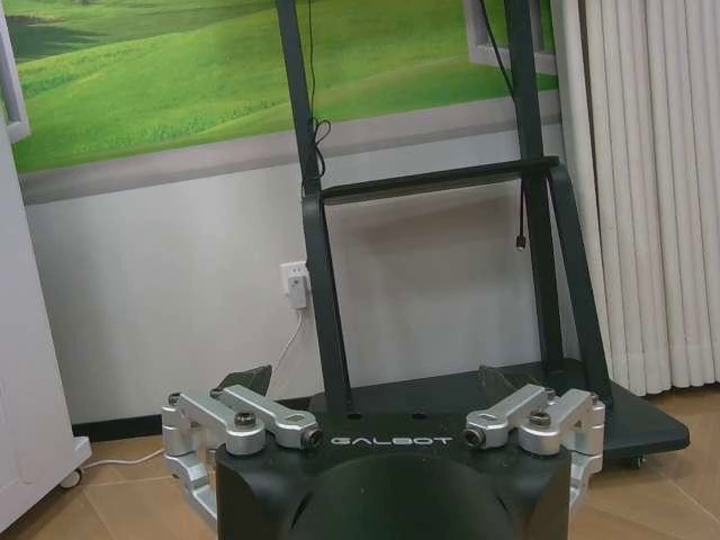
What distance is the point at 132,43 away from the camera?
3.734 ft

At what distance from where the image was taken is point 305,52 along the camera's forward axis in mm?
1127

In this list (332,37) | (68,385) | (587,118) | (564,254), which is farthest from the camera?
(68,385)

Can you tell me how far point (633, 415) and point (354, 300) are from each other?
67.3 centimetres

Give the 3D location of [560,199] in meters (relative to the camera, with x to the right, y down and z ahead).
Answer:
(0.425, -0.151, 0.904)

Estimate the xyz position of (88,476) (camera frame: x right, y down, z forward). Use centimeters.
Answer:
(-64.9, 49.7, 106.9)

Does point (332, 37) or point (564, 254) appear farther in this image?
point (332, 37)

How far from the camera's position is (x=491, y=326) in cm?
119.3

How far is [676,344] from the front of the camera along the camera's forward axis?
1023 mm

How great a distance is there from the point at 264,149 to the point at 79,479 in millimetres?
925

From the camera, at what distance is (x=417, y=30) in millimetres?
1112

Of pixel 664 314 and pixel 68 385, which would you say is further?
pixel 68 385

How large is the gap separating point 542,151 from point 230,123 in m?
0.78

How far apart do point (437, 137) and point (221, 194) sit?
1.926 ft

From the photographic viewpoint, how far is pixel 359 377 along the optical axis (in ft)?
4.00

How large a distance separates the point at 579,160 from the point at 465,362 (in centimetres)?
58.3

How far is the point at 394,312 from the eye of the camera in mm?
1197

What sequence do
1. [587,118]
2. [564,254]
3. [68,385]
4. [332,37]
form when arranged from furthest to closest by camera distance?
[68,385], [332,37], [587,118], [564,254]

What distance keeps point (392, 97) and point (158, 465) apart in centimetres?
108.2

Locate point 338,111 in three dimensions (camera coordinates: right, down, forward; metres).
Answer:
(-0.042, -0.418, 1.142)

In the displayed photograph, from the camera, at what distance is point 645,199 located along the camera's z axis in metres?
1.00

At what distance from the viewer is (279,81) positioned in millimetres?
1137

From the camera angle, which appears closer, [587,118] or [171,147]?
[587,118]
